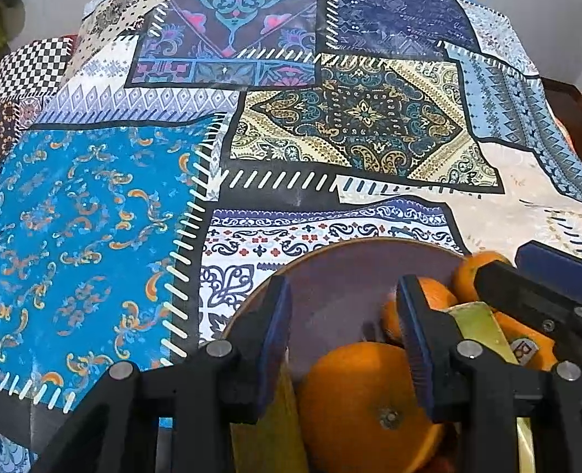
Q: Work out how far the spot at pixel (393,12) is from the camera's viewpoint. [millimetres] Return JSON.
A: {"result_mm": 346}
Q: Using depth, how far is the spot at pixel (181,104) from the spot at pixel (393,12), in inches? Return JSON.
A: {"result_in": 11.2}
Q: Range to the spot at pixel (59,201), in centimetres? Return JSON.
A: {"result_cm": 20.8}
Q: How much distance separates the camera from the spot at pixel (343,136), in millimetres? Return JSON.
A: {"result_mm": 278}
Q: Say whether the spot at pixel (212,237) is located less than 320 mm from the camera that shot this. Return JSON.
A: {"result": true}
